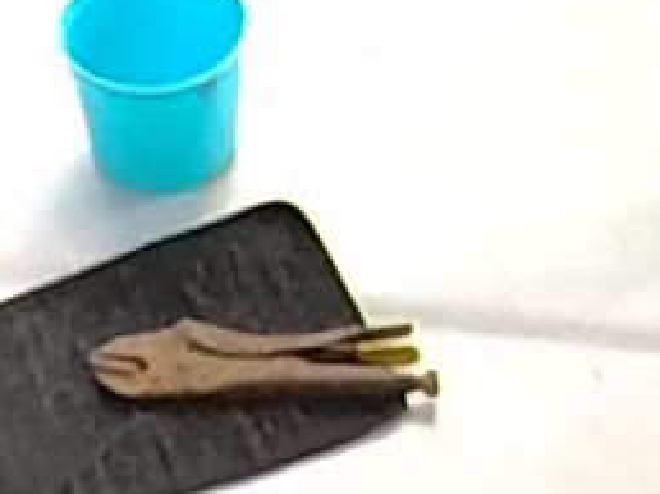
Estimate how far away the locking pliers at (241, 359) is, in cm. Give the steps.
Opposite edges: (89, 361), (419, 357)
Actual span across the line of sight ~ 21.2 cm
Span in the image = sqrt((419 - 89)**2 + (361 - 357)**2) = 330 px
Focal length ~ 1570 px
Depth = focal length * actual span / span in the image = 1570 * 21.2 / 330 = 100.9 cm
